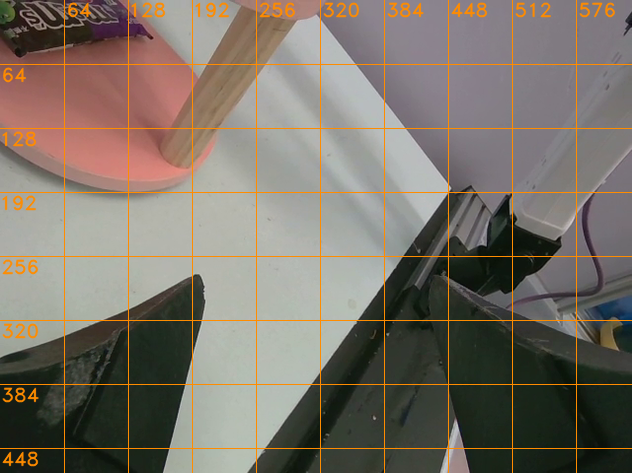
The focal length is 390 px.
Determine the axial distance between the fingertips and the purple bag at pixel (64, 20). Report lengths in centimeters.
21.9 cm

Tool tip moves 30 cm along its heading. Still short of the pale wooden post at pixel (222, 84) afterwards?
No

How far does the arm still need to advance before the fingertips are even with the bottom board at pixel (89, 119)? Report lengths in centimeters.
15.9 cm

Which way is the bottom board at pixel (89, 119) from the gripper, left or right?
Left

